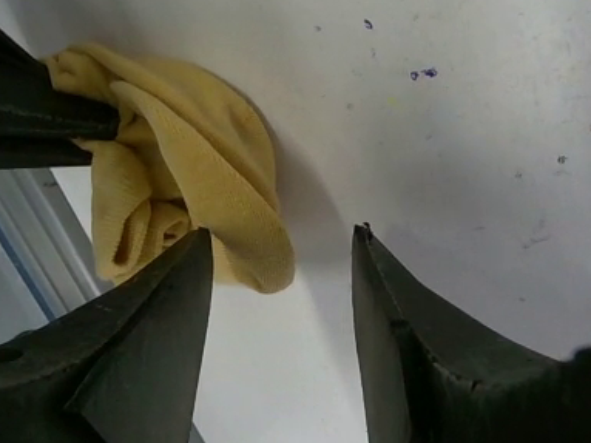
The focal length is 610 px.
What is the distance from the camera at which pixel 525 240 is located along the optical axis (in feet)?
0.45

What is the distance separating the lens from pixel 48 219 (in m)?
0.28

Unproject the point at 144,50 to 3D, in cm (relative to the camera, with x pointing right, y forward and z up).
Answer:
(-4.5, 17.5, 5.1)

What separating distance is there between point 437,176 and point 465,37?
35 millimetres

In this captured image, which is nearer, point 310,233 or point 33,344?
point 33,344

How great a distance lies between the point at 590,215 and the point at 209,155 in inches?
3.30

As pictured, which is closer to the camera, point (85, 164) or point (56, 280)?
point (85, 164)

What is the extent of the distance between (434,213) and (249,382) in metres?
0.14

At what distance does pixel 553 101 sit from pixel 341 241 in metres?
0.07

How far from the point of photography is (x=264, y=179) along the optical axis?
0.500 feet

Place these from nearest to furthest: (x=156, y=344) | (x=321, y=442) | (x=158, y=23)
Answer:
(x=156, y=344) < (x=158, y=23) < (x=321, y=442)

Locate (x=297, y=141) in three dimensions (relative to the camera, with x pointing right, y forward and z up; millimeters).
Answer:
(0, 161, 22)

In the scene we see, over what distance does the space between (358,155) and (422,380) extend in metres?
0.09

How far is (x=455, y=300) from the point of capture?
0.523 ft

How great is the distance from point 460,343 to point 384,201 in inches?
3.04

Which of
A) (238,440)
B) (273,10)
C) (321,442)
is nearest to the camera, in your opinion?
(273,10)

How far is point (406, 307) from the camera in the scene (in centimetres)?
9.5

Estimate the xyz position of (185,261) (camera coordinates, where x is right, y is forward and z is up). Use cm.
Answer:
(-2.2, 12.2, -0.8)

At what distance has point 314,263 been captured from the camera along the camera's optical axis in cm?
18.5

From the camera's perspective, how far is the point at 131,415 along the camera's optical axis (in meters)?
0.09

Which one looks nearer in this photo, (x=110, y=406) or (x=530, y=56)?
(x=110, y=406)

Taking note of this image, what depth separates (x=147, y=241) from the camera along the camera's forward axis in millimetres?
168

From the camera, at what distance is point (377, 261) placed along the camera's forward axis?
0.12 meters
